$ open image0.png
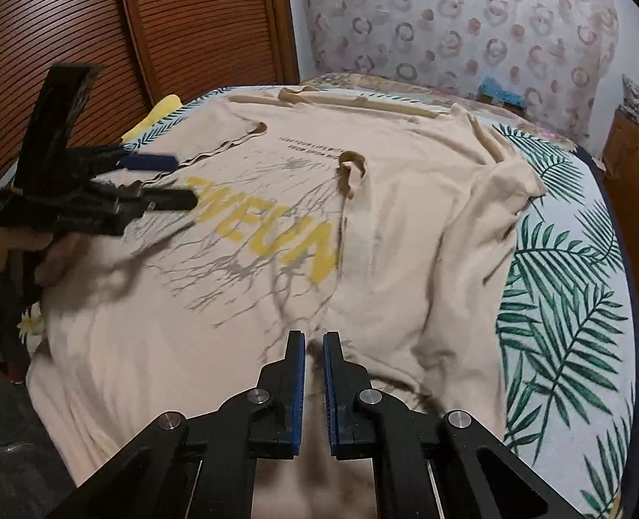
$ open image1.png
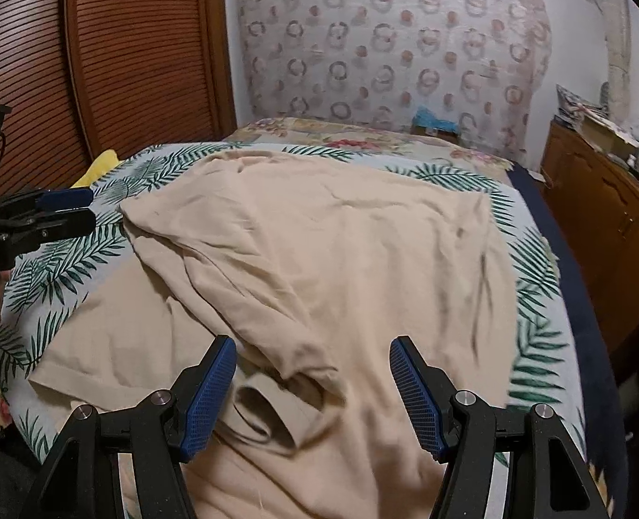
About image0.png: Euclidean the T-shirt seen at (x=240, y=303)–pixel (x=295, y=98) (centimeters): 30.9
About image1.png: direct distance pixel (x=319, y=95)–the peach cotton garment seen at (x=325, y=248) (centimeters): 203.5
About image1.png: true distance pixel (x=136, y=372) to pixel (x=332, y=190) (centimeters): 25.0
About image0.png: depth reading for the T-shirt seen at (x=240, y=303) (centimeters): 15.1
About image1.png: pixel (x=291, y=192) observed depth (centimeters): 30.7
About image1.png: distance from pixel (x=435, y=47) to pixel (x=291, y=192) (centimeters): 189.8
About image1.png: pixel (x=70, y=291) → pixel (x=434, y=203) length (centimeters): 37.1
